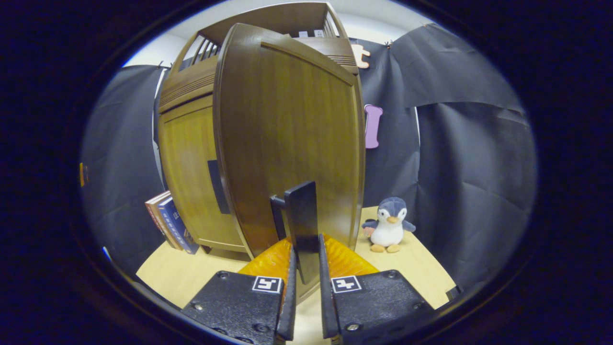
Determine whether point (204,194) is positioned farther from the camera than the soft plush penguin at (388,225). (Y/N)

N

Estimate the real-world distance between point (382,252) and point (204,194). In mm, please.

About 163 millimetres

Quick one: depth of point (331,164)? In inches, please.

About 2.9 inches

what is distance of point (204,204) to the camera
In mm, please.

About 92 millimetres

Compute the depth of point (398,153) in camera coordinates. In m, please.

About 0.235 metres

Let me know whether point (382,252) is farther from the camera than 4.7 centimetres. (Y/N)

Y

